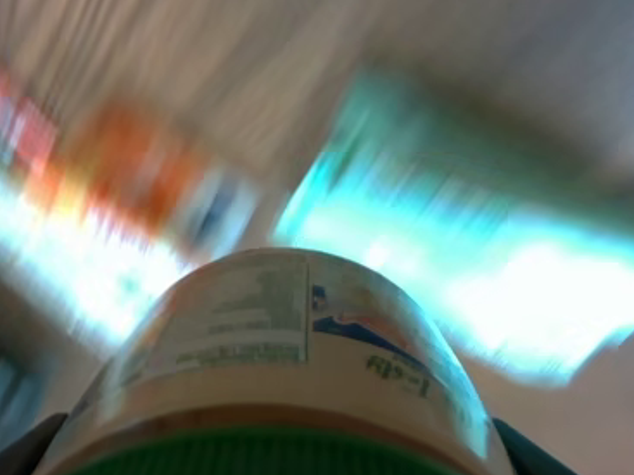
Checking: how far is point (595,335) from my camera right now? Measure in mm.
184
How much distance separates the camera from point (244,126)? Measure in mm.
209
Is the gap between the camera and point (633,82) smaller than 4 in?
Nope.
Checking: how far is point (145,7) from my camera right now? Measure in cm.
18.8
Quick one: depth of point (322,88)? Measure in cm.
18.2
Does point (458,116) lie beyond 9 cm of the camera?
Yep.
